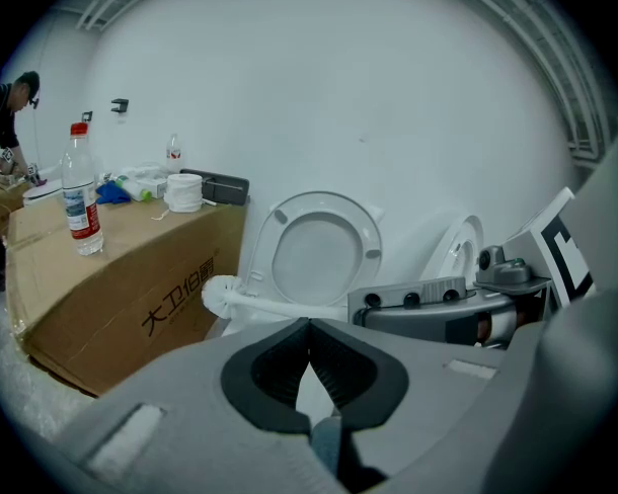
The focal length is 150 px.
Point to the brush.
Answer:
(223, 293)

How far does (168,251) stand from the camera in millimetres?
293

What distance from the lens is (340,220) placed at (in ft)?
1.247

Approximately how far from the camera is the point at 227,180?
495mm

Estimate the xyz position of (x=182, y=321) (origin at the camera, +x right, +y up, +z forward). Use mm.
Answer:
(-440, -263, 411)

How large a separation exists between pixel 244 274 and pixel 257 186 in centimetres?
50.4

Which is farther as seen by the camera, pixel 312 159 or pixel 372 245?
pixel 312 159

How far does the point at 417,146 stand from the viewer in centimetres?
50.8

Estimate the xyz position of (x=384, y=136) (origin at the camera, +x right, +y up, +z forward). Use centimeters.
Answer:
(31.2, 45.6, 51.1)

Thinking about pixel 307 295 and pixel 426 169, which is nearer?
pixel 307 295

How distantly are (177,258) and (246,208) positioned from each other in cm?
40.6

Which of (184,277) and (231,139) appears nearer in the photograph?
(184,277)

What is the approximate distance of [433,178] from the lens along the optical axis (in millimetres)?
553

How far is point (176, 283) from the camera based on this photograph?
353mm

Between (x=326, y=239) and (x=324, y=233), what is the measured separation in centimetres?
1.8

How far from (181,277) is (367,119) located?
2.868ft

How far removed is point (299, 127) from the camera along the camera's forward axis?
0.522 m

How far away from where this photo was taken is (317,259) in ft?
1.410
